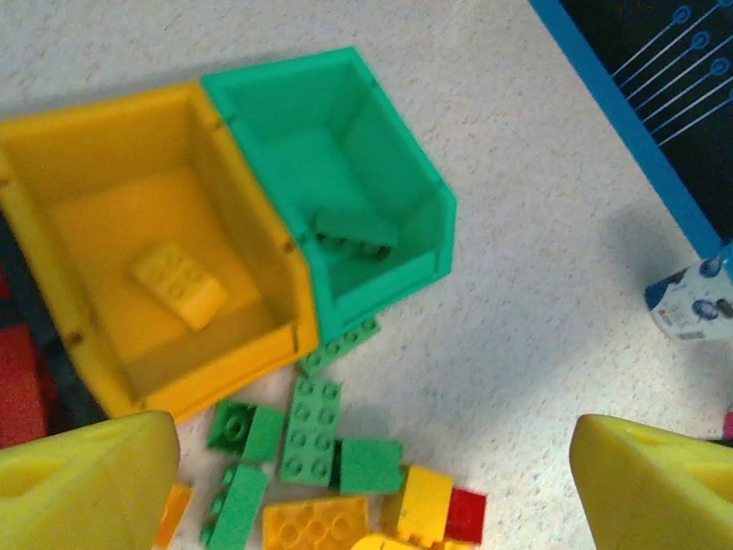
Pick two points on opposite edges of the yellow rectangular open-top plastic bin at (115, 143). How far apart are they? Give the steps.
Actual span ≈ 18.1 cm
Opposite edges: (88, 104), (228, 393)
Span in pixels = √((228 - 88)² + (393 - 104)²) = 321 px
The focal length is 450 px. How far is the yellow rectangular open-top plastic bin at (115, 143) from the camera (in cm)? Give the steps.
Depth = focal length × actual span / span in pixels = 450 × 18.1 / 321 = 25.4 cm
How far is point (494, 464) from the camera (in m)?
0.339
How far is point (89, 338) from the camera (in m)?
0.209
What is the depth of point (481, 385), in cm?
35.8
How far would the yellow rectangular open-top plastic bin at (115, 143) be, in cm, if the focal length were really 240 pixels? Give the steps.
Depth = focal length × actual span / span in pixels = 240 × 18.1 / 321 = 13.5 cm
